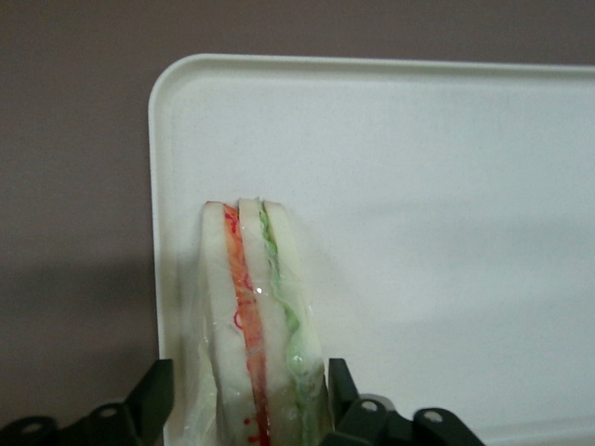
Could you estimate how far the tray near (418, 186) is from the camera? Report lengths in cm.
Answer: 25.2 cm.
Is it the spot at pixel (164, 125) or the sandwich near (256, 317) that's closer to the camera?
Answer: The sandwich near (256, 317).
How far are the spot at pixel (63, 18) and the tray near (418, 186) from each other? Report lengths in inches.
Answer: 9.8 in.
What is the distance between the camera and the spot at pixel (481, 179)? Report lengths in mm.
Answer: 260 mm.
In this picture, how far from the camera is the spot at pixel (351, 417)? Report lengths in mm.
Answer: 103 mm.
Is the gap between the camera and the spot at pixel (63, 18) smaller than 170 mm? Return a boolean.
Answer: False
